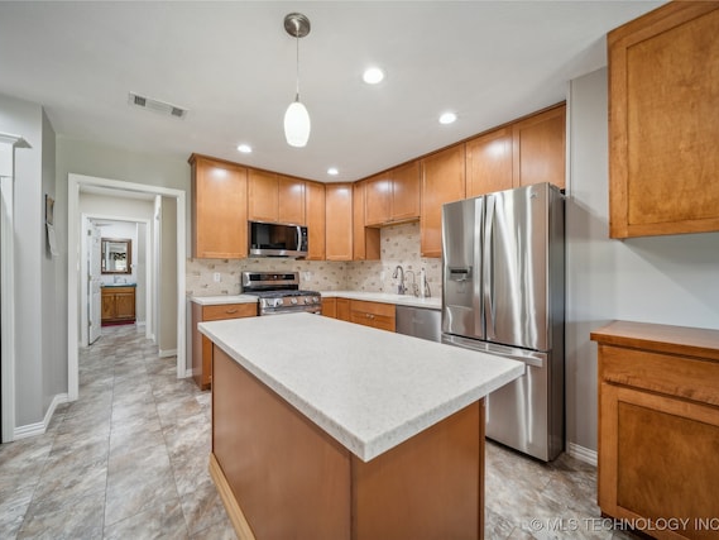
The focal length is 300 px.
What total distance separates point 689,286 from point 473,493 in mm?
1682

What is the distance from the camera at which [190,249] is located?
136 inches

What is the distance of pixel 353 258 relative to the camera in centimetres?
416

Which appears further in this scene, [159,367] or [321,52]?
[159,367]

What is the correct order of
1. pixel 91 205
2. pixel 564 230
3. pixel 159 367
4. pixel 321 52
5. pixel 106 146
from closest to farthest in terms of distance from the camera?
pixel 321 52 < pixel 564 230 < pixel 106 146 < pixel 159 367 < pixel 91 205

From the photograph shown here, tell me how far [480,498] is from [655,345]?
1031mm

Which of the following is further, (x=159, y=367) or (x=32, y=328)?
(x=159, y=367)

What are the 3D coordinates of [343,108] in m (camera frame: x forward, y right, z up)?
(2.32, -0.13, 1.24)

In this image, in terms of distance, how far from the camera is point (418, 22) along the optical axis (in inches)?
59.8

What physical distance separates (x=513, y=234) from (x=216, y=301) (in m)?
2.76

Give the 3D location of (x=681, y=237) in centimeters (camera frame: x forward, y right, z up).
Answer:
(166, 176, 18)

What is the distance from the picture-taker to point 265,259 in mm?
4069

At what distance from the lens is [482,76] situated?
1.95m

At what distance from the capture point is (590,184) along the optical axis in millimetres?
1983

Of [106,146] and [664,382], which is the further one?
[106,146]

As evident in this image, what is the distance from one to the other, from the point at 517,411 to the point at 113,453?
9.03 ft

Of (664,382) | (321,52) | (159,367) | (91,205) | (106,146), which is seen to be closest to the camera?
(664,382)

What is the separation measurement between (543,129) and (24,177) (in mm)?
3886

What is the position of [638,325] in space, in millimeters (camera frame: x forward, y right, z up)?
(1672, 1533, -305)

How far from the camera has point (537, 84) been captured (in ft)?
6.67

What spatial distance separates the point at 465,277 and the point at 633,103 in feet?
4.37

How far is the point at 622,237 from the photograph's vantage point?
1.58 m

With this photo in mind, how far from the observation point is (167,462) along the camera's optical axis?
6.38 feet
